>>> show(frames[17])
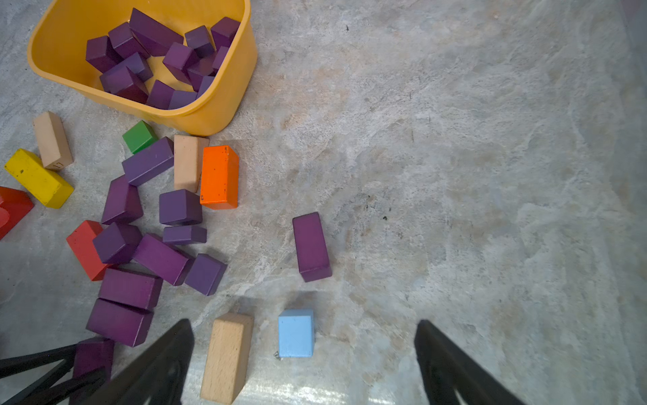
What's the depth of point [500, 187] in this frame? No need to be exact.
About 25 cm.

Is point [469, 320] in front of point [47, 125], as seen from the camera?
Yes.

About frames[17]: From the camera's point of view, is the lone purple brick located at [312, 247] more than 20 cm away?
Yes.

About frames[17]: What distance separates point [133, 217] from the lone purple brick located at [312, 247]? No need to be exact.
22 cm

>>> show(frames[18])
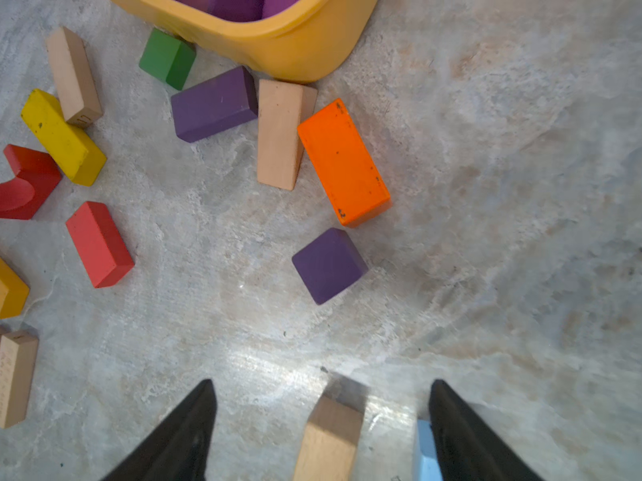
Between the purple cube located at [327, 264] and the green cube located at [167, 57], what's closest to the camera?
The closer one is the purple cube.

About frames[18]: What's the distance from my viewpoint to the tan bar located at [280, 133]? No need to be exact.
Roughly 17 cm from the viewpoint.

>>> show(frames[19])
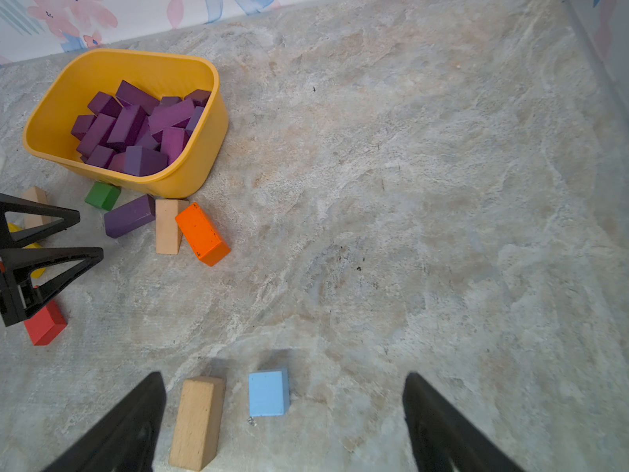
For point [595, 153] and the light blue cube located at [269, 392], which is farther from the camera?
Point [595, 153] is farther.

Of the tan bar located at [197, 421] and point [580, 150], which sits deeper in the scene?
The farther one is point [580, 150].

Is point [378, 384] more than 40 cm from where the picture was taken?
No.

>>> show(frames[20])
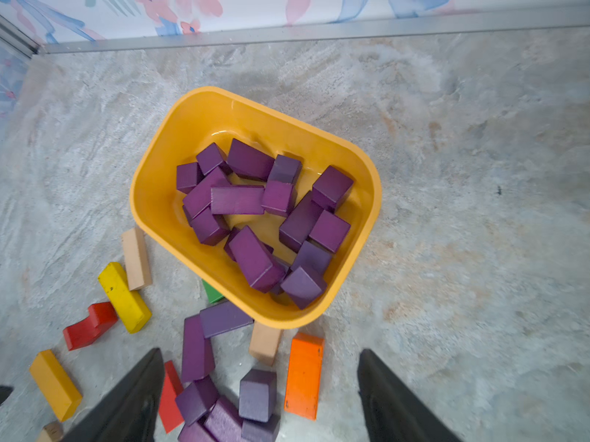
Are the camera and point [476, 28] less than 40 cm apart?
Yes.

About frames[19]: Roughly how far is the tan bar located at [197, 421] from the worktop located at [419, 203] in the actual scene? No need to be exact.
That's roughly 31 cm.

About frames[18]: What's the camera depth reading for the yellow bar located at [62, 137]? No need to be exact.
The yellow bar located at [62, 137] sits about 23 cm away.

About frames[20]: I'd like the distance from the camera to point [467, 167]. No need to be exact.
It's 26 cm away.

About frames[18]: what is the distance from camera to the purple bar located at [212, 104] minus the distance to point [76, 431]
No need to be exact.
Approximately -6 cm.

